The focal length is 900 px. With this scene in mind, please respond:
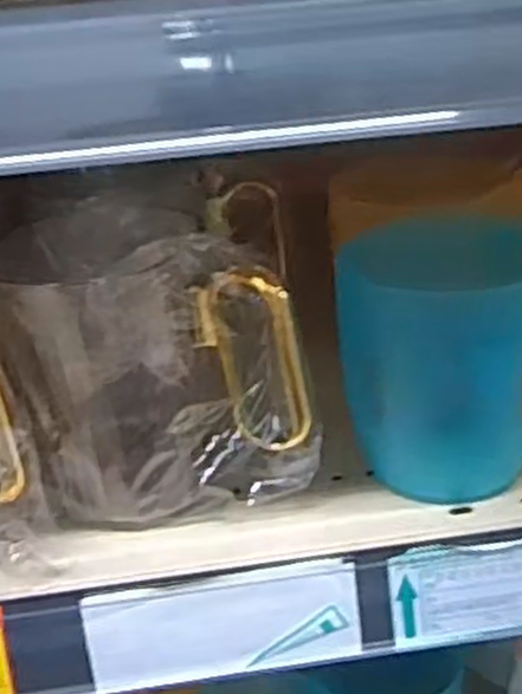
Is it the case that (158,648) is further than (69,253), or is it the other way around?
(69,253)

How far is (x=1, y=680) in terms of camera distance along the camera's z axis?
0.338 meters

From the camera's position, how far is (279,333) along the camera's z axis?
1.082 feet

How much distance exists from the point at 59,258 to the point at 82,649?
15.4 cm

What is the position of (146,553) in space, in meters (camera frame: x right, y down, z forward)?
(-0.044, 0.081, 0.351)

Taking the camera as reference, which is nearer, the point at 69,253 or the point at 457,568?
the point at 457,568

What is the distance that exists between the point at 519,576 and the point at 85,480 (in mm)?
173

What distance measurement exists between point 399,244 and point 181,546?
0.148 meters

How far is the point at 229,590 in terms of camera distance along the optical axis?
0.335 metres

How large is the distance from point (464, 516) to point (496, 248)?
106 millimetres

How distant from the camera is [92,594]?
1.095 feet

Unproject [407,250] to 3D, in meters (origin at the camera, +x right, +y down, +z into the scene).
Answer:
(0.058, -0.038, 0.356)

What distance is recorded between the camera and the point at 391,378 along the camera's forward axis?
343 mm

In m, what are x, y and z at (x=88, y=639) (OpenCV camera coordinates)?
(-0.064, 0.109, 0.335)

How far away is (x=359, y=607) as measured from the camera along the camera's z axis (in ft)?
1.114

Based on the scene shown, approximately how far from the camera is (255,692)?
50.1 centimetres

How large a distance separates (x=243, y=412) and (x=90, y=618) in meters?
0.095

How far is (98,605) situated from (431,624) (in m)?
0.127

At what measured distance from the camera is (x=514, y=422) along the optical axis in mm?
348

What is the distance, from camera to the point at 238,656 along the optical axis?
1.118 feet
